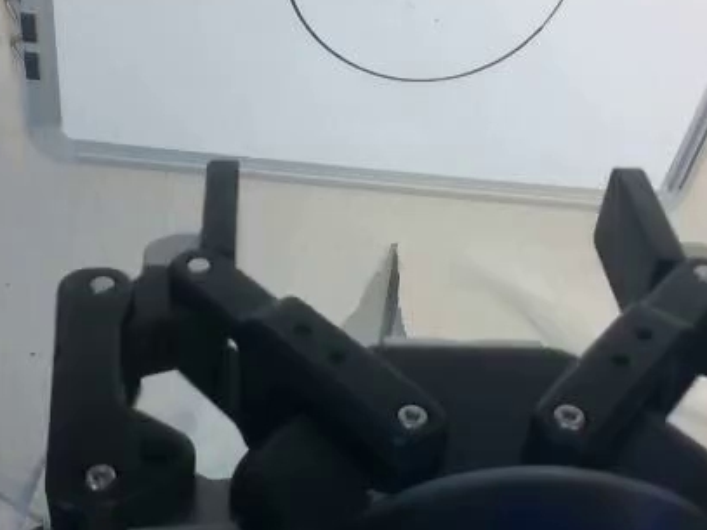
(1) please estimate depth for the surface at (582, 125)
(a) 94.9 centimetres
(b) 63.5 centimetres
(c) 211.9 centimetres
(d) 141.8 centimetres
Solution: (b) 63.5 centimetres
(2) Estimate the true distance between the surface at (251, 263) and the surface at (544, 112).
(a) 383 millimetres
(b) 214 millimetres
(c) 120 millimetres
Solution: (b) 214 millimetres
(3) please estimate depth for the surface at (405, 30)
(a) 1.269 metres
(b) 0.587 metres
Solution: (b) 0.587 metres
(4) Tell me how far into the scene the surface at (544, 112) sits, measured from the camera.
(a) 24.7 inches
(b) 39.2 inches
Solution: (a) 24.7 inches
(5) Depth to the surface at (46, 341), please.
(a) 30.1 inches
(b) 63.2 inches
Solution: (a) 30.1 inches
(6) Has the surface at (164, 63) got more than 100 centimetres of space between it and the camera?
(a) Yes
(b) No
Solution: (b) No
